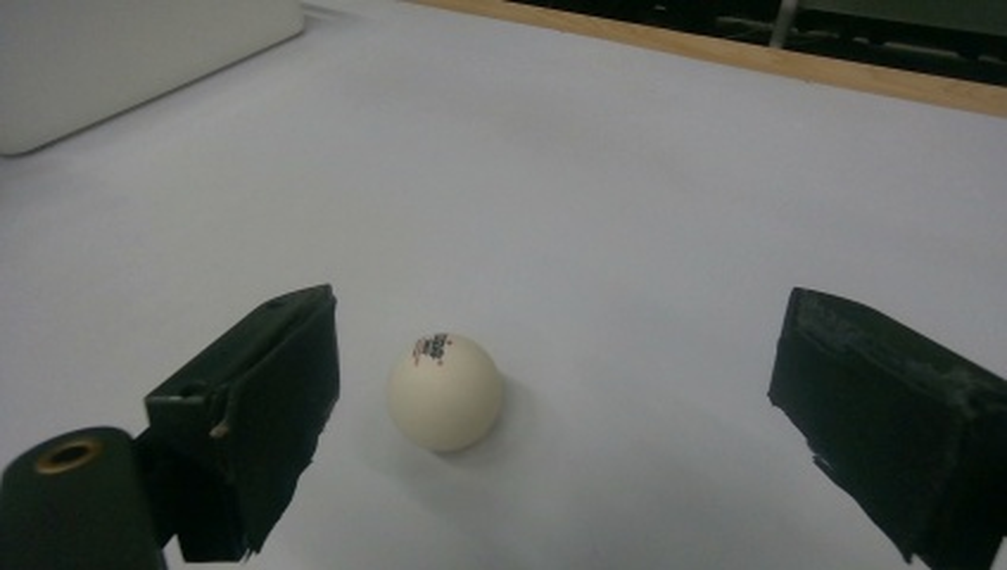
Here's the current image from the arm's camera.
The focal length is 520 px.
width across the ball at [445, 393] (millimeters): 37
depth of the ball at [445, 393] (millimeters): 163
